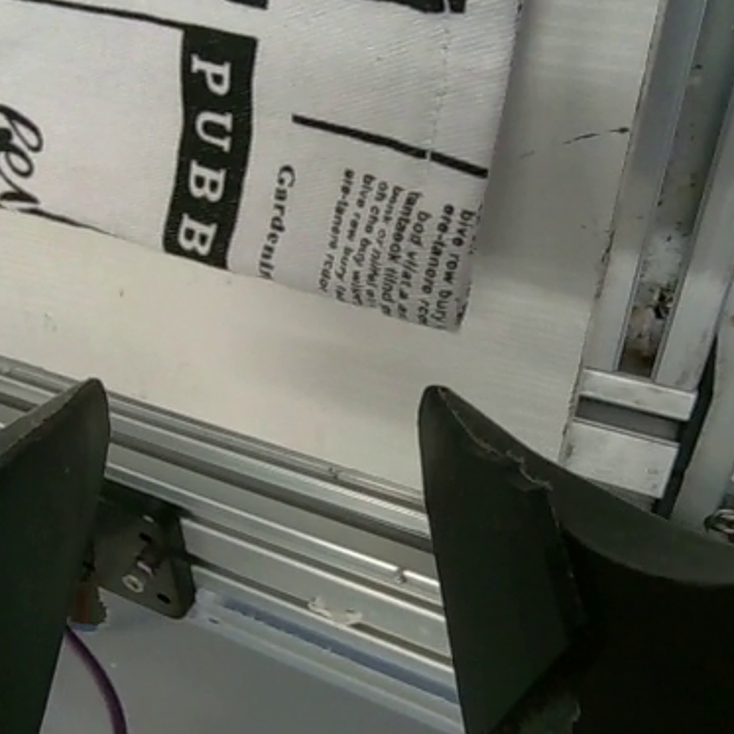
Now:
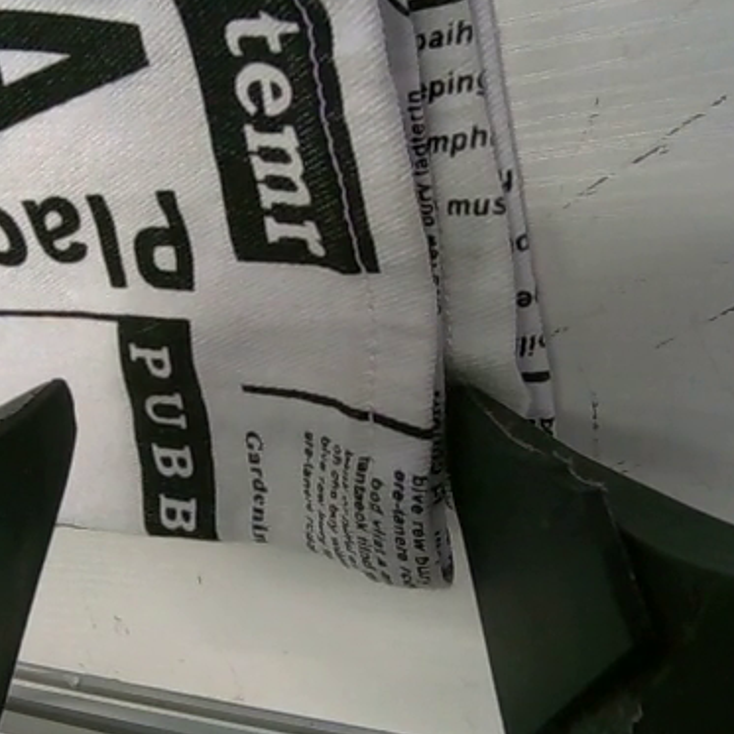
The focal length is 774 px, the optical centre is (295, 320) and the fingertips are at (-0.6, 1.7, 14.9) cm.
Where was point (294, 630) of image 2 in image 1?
[196, 347]
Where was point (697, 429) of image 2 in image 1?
[536, 231]
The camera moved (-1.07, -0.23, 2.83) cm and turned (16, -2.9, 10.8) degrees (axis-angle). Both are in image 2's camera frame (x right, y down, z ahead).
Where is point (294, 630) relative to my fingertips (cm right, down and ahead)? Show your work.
In image 1: (196, 347)
Lens distortion: small
With the camera's turn undone = (196, 347) rotated by (-16, 2.9, -10.8) degrees = (260, 585)
Disparity in y = 585 - 630 = -45 px
Pixels from centre = 585 - 320 = 265 px
Depth = (focal length * move down - pixels from centre * move ahead) / disparity = (774 * (-0.23) - 265 * 2.83) / (-45) = (-178.02 - 749.95) / (-45) = -927.97 / (-45) = 20.6 cm
Right of the camera = (x - centre x) * depth / focal length = (294 - 295) * 20.6 / 774 = 0.0 cm
Down from the camera = (y - centre y) * depth / focal length = (630 - 320) * 20.6 / 774 = 8.3 cm
From the fingertips = (right, down, depth) - fingertips = (0.0, 8.3, 20.6) - (-0.6, 1.7, 14.9) = (0.6, 6.6, 5.7) cm
Between the fingers? no
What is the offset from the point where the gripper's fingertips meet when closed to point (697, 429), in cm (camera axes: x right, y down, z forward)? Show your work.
In image 1: (536, 231)
Lens distortion: small
With the camera's turn undone = (536, 231) rotated by (-16, 2.9, -10.8) degrees = (579, 399)
Disparity in x = 579 - 697 = -118 px
Pixels from centre = 579 - 295 = 284 px
Depth = (focal length * move right - pixels from centre * move ahead) / disparity = (774 * (-1.07) - 284 * 2.83) / (-118) = (-828.18 - 803.72) / (-118) = -1631.9 / (-118) = 13.8 cm
Right of the camera = (x - centre x) * depth / focal length = (697 - 295) * 13.8 / 774 = 7.2 cm
Down from the camera = (y - centre y) * depth / focal length = (429 - 320) * 13.8 / 774 = 1.9 cm
From the fingertips = (right, down, depth) - fingertips = (7.2, 1.9, 13.8) - (-0.6, 1.7, 14.9) = (7.8, 0.2, -1.1) cm
Between the fingers? no
